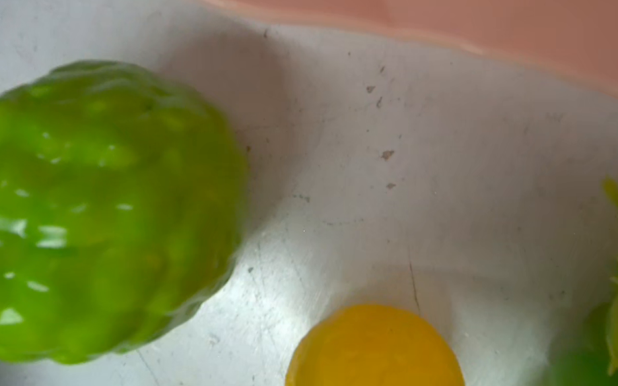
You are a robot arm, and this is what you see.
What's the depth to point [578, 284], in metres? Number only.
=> 0.136
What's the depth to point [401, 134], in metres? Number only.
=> 0.141
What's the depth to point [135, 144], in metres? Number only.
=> 0.099
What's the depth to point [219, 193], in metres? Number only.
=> 0.113
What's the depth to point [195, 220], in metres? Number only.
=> 0.105
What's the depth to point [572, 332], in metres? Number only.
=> 0.139
